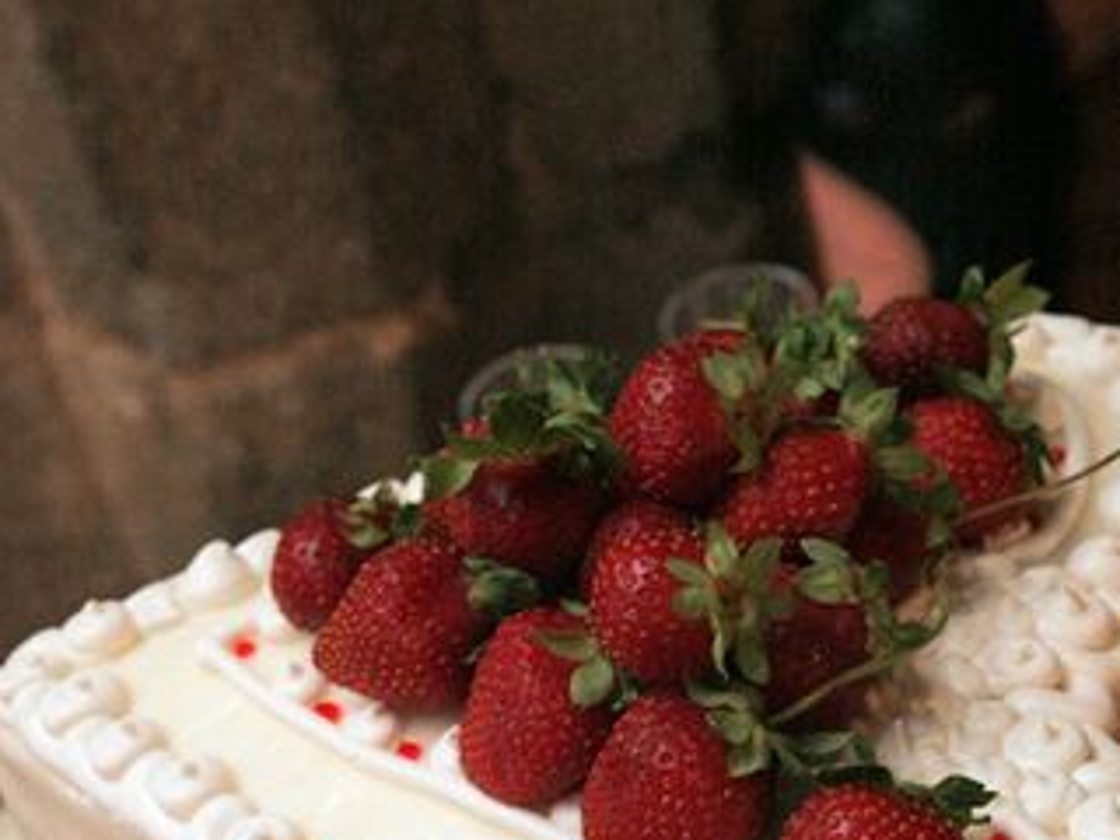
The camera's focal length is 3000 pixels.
<question>Compare the depth of the dark green champagne bottle and the clear drinking glass at column 733, row 292. Which is farther? Return JSON.</question>
<answer>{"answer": "clear drinking glass"}</answer>
<question>Distance from camera to the strawberry at column 411, row 624: does it exceed 120 centimetres? Return JSON.</question>
<answer>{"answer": false}</answer>
<question>Nearer to camera: point column 19, row 19, or point column 1100, row 565? Return JSON.</question>
<answer>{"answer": "point column 1100, row 565"}</answer>
<question>In this picture, how far from the camera is point column 530, row 260? In centimetres, please. Return JSON.</question>
<answer>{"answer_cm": 102.8}</answer>
<question>What's the camera's distance to point column 621, row 670? In centimetres, please. Return JSON.</question>
<answer>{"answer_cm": 54.7}</answer>
<question>Can you measure point column 621, row 670 to the dark green champagne bottle at column 929, row 1? In centimetres, please. Return JSON.</question>
<answer>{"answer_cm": 36.7}</answer>
